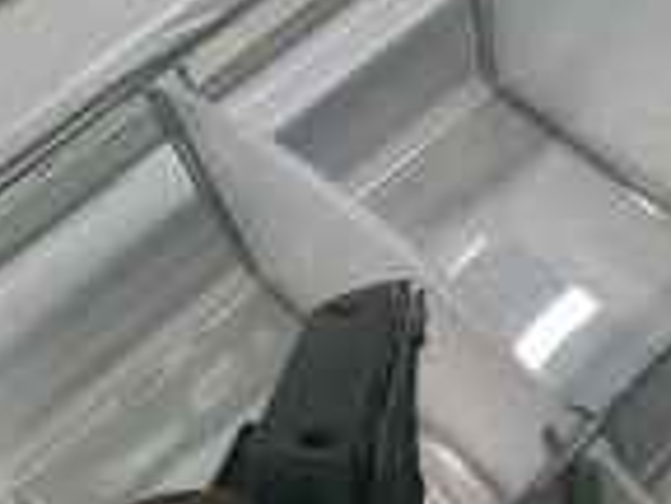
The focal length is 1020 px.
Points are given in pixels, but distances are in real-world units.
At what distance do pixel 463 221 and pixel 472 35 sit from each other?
37 mm

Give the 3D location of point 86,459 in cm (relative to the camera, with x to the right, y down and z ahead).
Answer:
(-3.3, 2.8, 14.3)

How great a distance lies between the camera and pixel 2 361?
0.506 feet

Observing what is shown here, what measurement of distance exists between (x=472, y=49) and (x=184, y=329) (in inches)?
2.56

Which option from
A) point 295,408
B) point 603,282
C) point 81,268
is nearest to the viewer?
point 295,408

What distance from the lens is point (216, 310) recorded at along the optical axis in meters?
0.152

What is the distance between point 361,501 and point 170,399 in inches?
3.24

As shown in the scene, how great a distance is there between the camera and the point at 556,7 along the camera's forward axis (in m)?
0.135

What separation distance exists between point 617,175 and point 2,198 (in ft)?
0.277

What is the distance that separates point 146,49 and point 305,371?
0.387ft

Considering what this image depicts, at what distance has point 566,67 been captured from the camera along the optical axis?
0.472ft

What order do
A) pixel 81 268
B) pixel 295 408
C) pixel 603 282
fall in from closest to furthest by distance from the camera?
pixel 295 408, pixel 603 282, pixel 81 268

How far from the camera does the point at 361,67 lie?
172 millimetres

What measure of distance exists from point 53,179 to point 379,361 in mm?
53

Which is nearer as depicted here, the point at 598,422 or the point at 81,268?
the point at 598,422

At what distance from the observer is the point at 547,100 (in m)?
0.154

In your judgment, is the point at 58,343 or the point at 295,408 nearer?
the point at 295,408

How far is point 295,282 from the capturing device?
140 millimetres

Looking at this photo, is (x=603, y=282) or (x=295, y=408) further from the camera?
(x=603, y=282)

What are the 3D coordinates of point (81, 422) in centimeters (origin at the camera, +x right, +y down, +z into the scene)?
(-3.4, 2.4, 14.6)

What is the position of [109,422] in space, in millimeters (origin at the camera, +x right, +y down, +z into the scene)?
(-30, 24, 145)

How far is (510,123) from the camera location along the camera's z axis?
159 millimetres

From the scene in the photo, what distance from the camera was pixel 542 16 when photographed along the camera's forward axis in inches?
5.49
